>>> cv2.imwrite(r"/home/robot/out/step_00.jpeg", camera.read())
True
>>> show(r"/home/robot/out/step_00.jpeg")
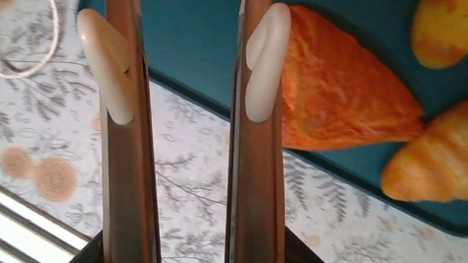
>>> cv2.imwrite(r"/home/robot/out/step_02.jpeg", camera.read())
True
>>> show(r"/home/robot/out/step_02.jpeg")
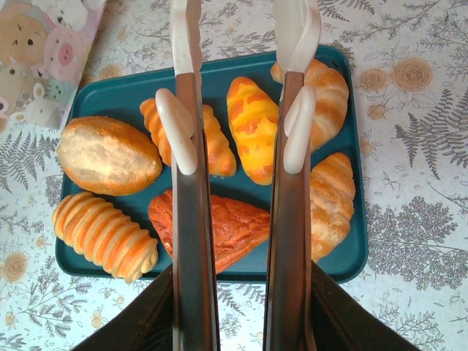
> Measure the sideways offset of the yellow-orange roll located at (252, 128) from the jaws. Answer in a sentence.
Seen from the wrist camera, the yellow-orange roll located at (252, 128) is offset from the fingertips by 16 mm to the right.
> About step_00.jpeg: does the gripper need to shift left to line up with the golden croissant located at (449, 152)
No.
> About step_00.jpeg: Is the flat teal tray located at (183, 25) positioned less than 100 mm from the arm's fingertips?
No.
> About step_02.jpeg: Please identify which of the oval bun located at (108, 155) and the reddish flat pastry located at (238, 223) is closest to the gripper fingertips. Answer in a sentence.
The fingertips lie closer to one of the oval bun located at (108, 155) and the reddish flat pastry located at (238, 223): the reddish flat pastry.
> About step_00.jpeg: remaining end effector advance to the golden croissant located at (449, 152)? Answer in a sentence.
The gripper's remaining advance to be level with the golden croissant located at (449, 152) is 151 mm.
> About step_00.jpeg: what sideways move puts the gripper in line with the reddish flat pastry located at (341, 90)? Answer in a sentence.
Lining my fingers up with the reddish flat pastry located at (341, 90) takes a sideways move of 104 mm to the right.
